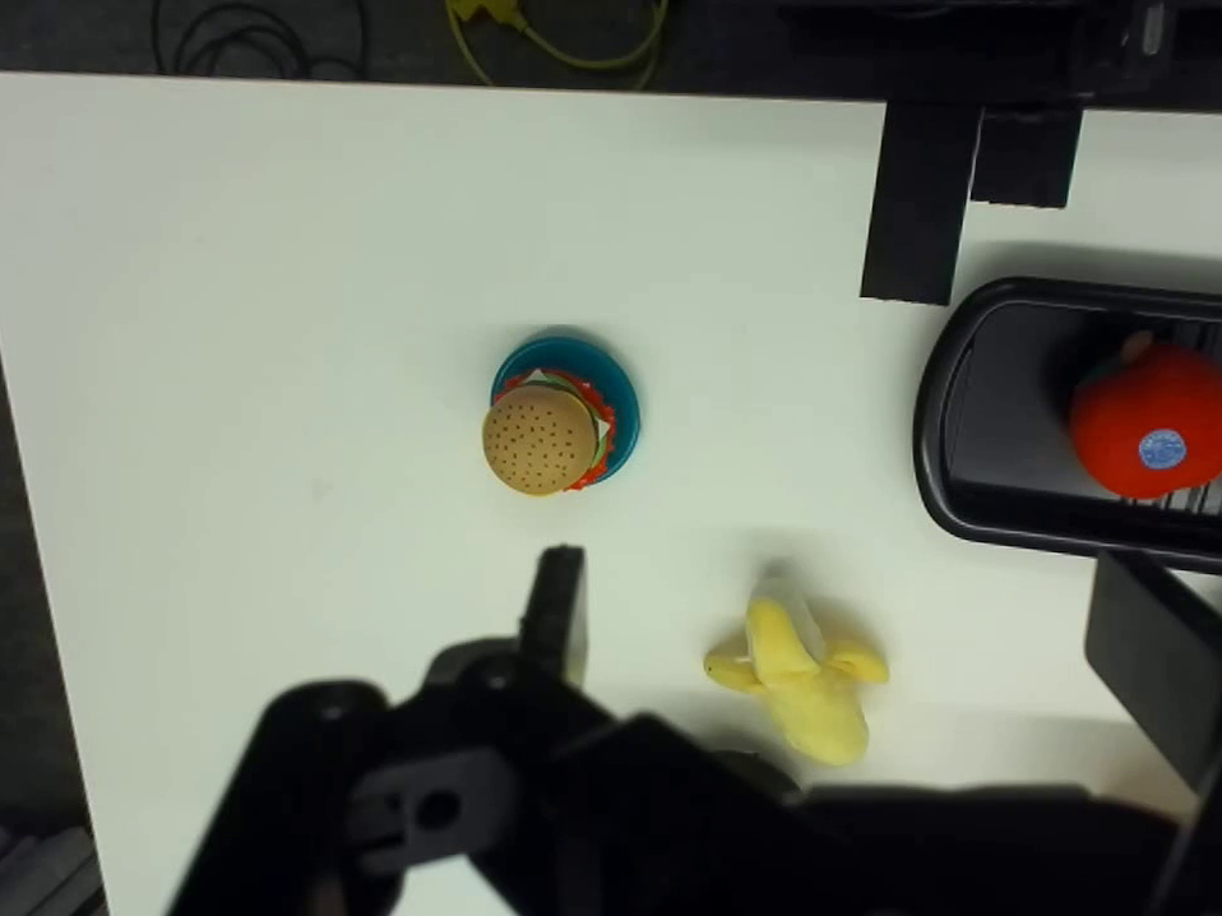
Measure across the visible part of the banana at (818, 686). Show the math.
True size ≈ 10.2 cm
Opposite edges: (745, 628), (867, 725)
Size in the image = sqrt((867 - 745)^2 + (725 - 628)^2) = 156 px
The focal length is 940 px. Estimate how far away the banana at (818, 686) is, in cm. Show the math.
Distance = focal length * true size / size in the image = 940 * 10.2 / 156 = 61.5 cm
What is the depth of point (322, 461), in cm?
67.4
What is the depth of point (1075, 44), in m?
0.446
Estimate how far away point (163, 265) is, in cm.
65.0
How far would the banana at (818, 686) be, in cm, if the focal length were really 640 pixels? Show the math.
Distance = focal length * true size / size in the image = 640 * 10.2 / 156 = 41.8 cm
